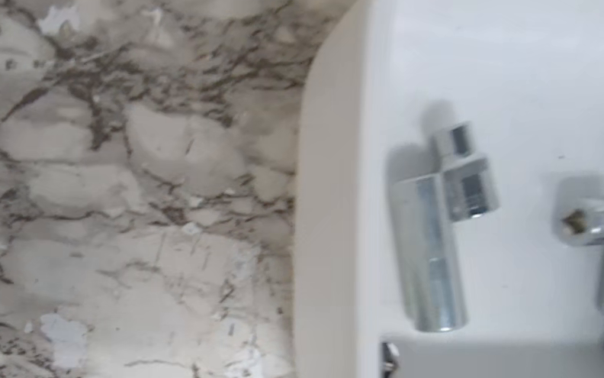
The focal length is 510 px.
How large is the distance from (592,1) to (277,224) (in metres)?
0.124

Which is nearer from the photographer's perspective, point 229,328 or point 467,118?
point 229,328

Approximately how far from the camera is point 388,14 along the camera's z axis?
0.115 metres

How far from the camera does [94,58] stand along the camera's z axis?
0.501 ft

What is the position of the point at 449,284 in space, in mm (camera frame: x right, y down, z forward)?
(47, 31, 185)

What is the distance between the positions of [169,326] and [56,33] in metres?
0.091

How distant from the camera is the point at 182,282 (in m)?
0.158

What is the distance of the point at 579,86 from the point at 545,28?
0.027m

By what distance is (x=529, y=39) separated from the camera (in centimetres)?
21.2

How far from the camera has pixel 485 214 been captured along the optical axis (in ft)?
0.673

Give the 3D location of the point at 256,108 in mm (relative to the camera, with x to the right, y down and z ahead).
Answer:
(-16, -24, 173)

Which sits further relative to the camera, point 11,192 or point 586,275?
point 586,275

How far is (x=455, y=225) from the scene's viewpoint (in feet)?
0.657

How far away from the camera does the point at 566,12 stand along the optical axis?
206mm

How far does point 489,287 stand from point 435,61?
0.256 ft

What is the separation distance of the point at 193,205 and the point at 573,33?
0.149m

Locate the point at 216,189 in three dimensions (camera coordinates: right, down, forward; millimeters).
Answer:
(-28, 0, 166)

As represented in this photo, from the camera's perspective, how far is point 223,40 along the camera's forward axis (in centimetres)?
17.0

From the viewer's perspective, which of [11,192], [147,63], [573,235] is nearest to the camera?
[11,192]

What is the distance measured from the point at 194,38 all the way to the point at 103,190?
2.12 inches

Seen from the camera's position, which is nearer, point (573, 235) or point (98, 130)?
point (98, 130)

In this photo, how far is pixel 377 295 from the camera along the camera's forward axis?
110mm

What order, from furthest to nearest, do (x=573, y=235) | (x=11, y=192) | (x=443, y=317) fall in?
(x=573, y=235), (x=443, y=317), (x=11, y=192)
